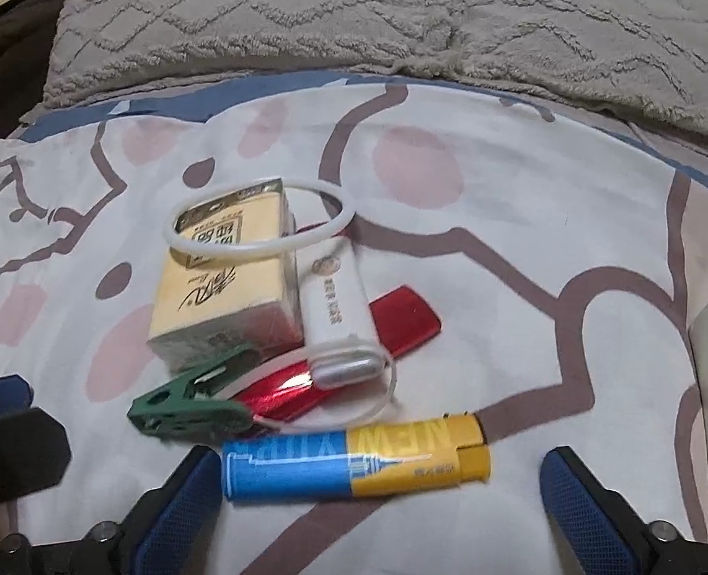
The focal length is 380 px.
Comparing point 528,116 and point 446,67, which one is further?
point 446,67

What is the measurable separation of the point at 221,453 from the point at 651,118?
478 mm

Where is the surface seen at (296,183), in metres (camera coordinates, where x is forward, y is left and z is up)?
(0.188, 0.029, 0.053)

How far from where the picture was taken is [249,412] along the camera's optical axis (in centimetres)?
10.4

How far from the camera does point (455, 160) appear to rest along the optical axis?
0.561ft

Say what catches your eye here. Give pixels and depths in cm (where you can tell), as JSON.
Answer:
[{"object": "yellow cigarette pack", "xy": [232, 286], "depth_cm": 12.1}, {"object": "grey textured blanket", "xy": [442, 7]}, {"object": "white ring", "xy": [256, 218]}, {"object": "green clothes peg", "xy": [188, 404], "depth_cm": 10.5}, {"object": "white lighter", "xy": [337, 298], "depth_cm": 12.8}]

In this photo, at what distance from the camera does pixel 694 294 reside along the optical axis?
135 millimetres

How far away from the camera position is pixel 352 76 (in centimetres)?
26.7

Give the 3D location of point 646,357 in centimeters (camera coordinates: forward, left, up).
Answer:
(11.8, -11.6, -2.4)

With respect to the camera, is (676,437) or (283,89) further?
(283,89)

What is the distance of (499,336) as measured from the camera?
127 millimetres

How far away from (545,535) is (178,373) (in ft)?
0.448

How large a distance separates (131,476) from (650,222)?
0.249 m

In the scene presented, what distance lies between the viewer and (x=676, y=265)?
0.465 ft

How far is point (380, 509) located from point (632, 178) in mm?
191

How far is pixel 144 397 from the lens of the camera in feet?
0.372

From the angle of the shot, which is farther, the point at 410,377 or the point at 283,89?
the point at 283,89

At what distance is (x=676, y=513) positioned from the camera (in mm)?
78
